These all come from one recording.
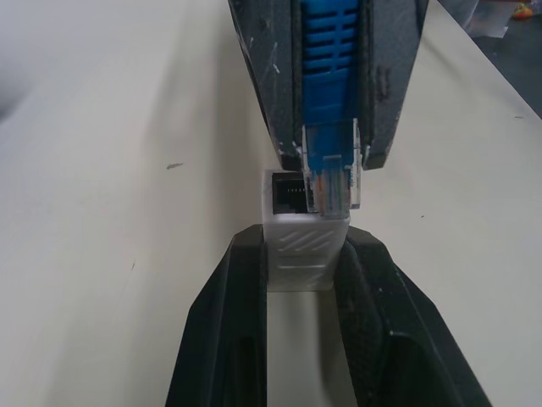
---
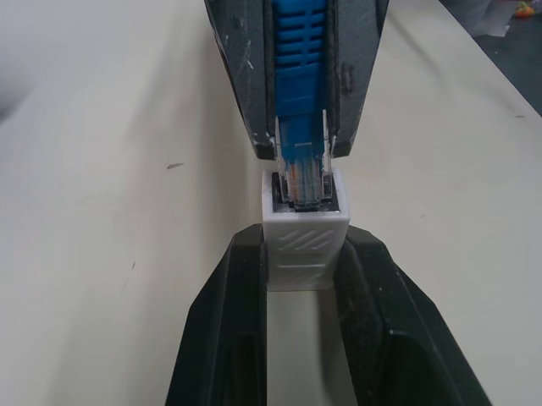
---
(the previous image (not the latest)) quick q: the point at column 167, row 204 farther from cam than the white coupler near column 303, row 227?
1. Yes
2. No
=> 1
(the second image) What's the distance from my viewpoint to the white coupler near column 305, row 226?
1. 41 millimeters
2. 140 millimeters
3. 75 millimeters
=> 3
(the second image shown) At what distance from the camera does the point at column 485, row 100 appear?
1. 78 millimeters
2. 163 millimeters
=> 2
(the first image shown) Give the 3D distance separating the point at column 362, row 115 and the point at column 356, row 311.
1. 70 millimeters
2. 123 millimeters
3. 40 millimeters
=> 3
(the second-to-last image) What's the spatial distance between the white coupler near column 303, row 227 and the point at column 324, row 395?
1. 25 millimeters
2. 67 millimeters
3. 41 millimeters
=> 3
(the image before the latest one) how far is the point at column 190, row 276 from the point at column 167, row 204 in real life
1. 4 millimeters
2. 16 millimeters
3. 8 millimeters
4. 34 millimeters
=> 4
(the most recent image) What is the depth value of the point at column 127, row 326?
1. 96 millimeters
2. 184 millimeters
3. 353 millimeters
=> 1
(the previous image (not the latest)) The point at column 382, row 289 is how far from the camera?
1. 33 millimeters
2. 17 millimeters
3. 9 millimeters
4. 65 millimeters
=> 4
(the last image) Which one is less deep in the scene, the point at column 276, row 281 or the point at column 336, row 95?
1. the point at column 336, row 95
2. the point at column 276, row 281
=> 1
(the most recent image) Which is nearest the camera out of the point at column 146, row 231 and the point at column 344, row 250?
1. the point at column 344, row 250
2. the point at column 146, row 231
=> 1
